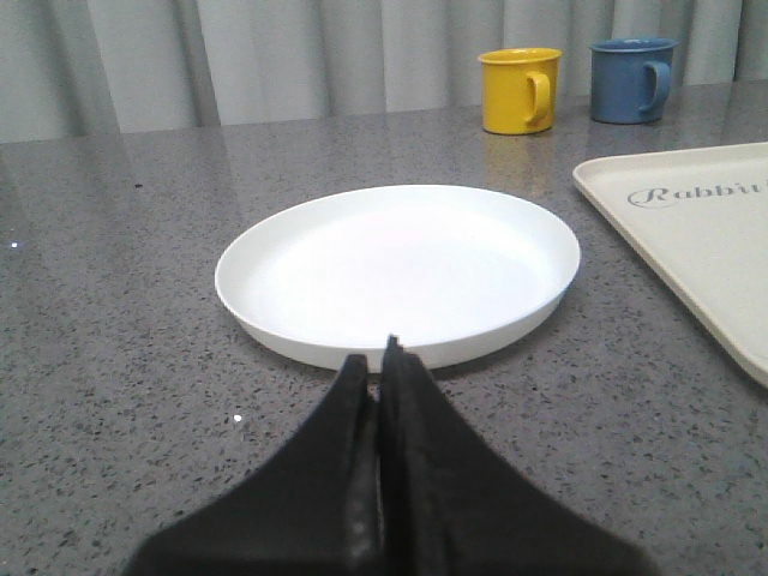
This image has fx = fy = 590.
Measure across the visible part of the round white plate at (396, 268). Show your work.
Actual span ≈ 17.0 cm
Edge pixels: (215, 288), (579, 267)
Span in pixels = sqrt((579 - 215)^2 + (288 - 267)^2) = 365 px
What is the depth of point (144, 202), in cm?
47.5
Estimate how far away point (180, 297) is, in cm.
32.2
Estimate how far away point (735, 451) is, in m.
0.191
